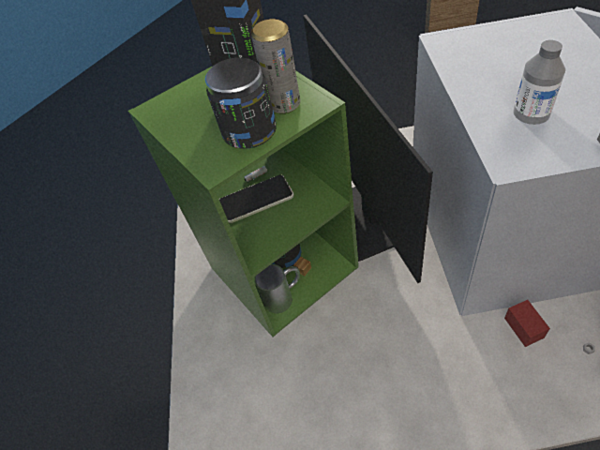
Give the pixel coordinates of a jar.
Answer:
[241,102]

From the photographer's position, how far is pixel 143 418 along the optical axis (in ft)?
6.394

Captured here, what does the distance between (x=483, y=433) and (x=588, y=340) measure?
0.996 ft

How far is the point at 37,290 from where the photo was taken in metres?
2.413

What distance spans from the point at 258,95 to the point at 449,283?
0.650 metres

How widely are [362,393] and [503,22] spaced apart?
0.805 m

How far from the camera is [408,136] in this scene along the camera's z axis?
1403 mm

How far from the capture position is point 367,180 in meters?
1.069

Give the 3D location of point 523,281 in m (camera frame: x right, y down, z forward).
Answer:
(0.453, 0.115, 0.951)

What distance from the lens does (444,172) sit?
958 mm

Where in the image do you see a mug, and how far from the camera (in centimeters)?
(279, 294), 104.4 centimeters

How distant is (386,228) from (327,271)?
18.5 cm

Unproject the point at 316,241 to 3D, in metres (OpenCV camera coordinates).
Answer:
(0.042, 0.041, 1.208)

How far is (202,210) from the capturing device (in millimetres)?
833

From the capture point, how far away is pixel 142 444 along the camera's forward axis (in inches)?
74.31

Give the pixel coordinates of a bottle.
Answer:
(540, 84)

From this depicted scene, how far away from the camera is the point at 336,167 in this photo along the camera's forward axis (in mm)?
914
